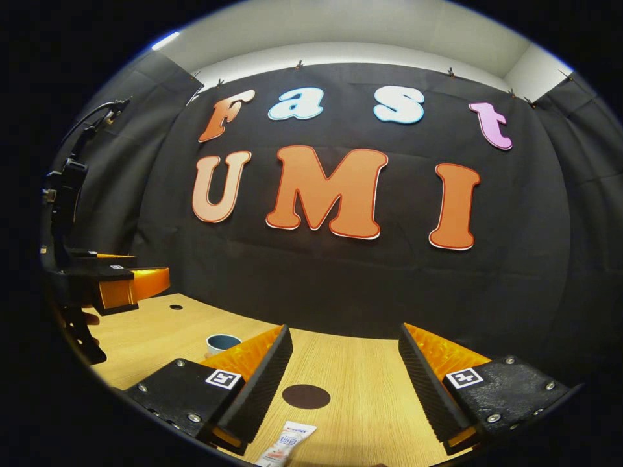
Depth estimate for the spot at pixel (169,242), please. Around 727 millimetres.
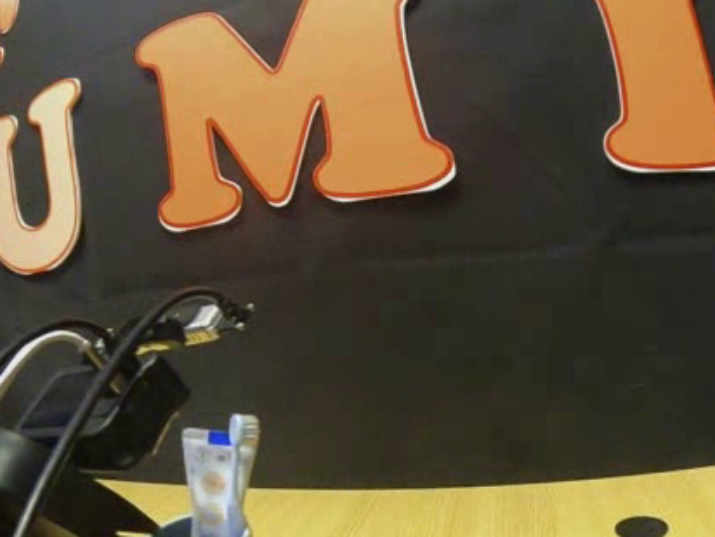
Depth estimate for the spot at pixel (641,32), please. Around 444 millimetres.
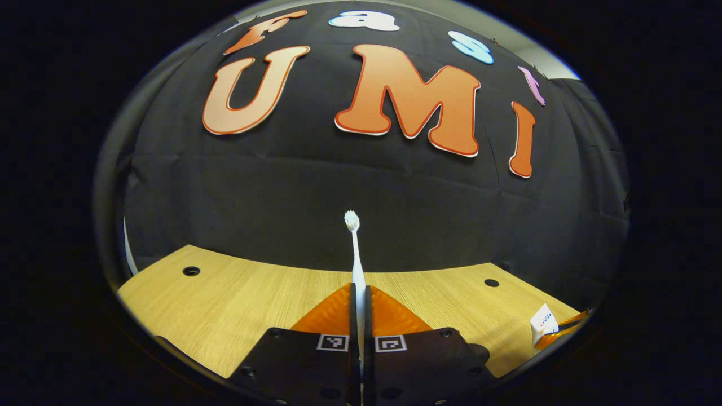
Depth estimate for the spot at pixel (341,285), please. Around 401 millimetres.
